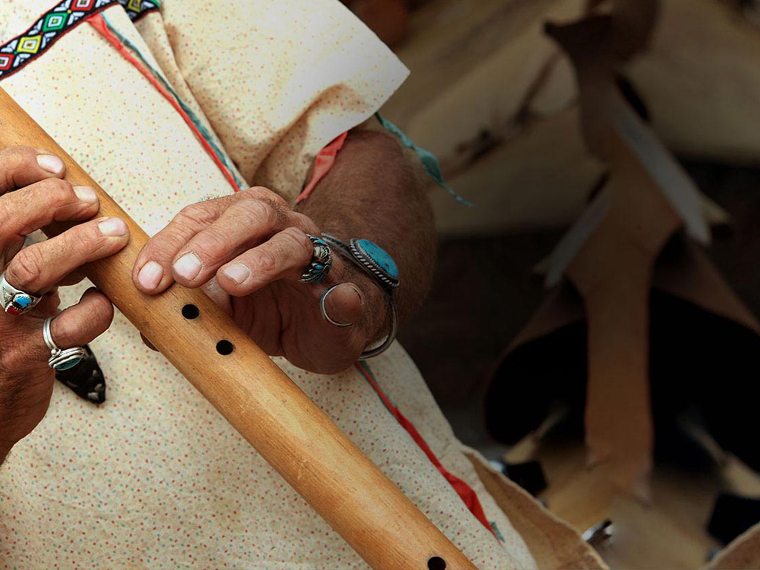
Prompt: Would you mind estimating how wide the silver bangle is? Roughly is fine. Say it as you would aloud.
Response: Six centimetres

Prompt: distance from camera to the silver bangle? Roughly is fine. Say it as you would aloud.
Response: Seventy-five centimetres

